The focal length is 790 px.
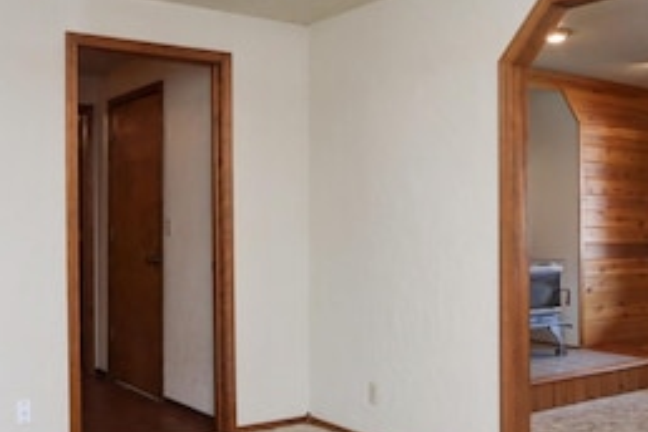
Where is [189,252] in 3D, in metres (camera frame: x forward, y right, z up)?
(4.91, -0.86, -0.23)

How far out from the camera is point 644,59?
19.0 feet

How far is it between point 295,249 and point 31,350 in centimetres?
167

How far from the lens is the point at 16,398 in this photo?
3.67 metres

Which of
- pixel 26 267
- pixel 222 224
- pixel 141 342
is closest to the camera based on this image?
pixel 26 267

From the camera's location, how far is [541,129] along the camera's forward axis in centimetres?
702

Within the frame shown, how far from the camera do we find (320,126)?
15.5 ft

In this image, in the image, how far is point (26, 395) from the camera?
12.2ft

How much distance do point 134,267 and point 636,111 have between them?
4.46 m

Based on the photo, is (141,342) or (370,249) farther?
(141,342)

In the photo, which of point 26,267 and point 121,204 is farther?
point 121,204

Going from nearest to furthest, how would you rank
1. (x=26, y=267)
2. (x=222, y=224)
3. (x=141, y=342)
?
(x=26, y=267), (x=222, y=224), (x=141, y=342)

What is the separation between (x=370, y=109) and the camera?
4360 mm

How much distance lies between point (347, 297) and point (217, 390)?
3.05ft

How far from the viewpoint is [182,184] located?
4978mm

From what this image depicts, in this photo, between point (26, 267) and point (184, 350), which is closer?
point (26, 267)

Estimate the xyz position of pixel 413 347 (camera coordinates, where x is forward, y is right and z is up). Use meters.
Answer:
(4.05, 0.45, -0.68)

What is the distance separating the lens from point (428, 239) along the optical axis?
3.98 meters

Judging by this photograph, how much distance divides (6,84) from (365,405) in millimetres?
2521

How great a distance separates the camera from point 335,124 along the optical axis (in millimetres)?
4604

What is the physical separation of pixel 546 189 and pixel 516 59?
11.6ft

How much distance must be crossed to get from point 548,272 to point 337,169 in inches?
99.1

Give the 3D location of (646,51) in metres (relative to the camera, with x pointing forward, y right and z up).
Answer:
(5.53, 2.17, 1.11)
